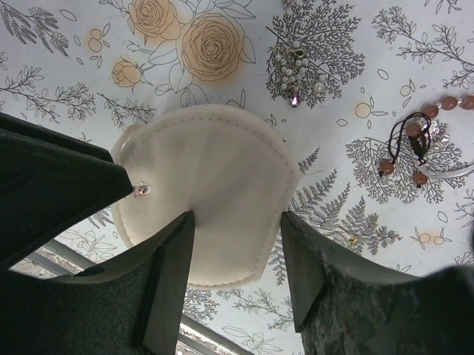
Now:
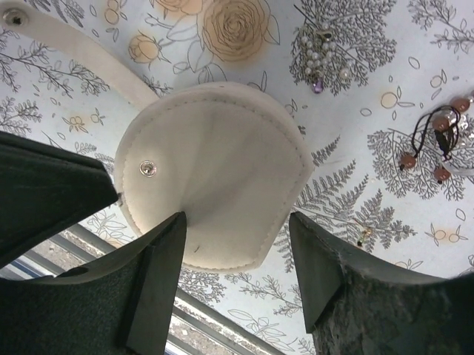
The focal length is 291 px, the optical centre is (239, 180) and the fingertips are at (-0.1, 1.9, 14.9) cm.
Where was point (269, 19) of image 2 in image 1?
[244, 40]
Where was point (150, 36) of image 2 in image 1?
[132, 61]
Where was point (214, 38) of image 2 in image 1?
[193, 60]
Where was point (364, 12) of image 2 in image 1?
[331, 30]
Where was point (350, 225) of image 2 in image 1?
[337, 233]
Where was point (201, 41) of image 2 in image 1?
[181, 63]
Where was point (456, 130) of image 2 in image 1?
[428, 135]
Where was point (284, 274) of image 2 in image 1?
[276, 286]
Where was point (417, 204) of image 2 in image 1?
[400, 209]
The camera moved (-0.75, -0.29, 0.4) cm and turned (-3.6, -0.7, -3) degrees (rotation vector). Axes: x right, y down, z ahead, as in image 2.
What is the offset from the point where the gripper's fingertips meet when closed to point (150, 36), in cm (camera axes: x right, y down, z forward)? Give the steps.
In image 1: (132, 61)
Lens distortion: small
Corrected for the turn = (132, 61) rotated by (3.6, 0.7, 3) degrees = (140, 34)
Disparity in x = 140 - 150 = -10 px
Pixels from centre = 140 - 239 = -99 px
Depth = (focal length · move right - pixels from centre · move ahead) / disparity = (291 · (-0.75) - (-99) · 0.4) / (-10) = (-218.25 - (-39.6)) / (-10) = -178.65 / (-10) = 17.9 cm
Right of the camera = (x - centre x) · depth / focal length = (150 - 239) · 17.9 / 291 = -5.5 cm
Down from the camera = (y - centre y) · depth / focal length = (36 - 180) · 17.9 / 291 = -8.9 cm
Offset = (right, down, depth) - fingertips = (-5.5, -8.9, 17.9) - (-0.1, 1.9, 14.9) = (-5.4, -10.8, 3.0) cm
If I closed now, would that point be between the fingertips? no
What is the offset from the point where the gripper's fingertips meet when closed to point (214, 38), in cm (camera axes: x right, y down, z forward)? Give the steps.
In image 1: (193, 60)
Lens distortion: small
Corrected for the turn = (193, 60) rotated by (3.6, 0.7, 3) degrees = (202, 36)
Disparity in x = 202 - 214 = -12 px
Pixels from centre = 202 - 239 = -37 px
Depth = (focal length · move right - pixels from centre · move ahead) / disparity = (291 · (-0.75) - (-37) · 0.4) / (-12) = (-218.25 - (-14.8)) / (-12) = -203.45 / (-12) = 17.0 cm
Right of the camera ≈ -1.5 cm
Down from the camera ≈ -8.4 cm
Offset = (right, down, depth) - fingertips = (-1.5, -8.4, 17.0) - (-0.1, 1.9, 14.9) = (-1.4, -10.3, 2.1) cm
If I closed now, would that point be between the fingertips? no
